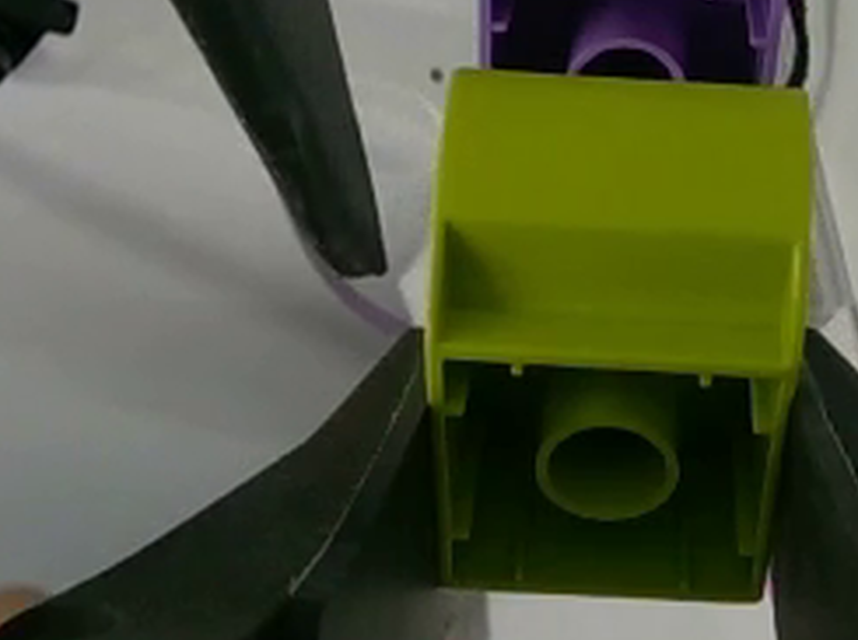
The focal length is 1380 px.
What's the actual width across the lime-green lego at <618, 274> (centimeters)? Number only. -> 3.1
In this picture, how far from the camera is the lime-green lego at <618, 274> (centimeters)? Number only. -> 11.7
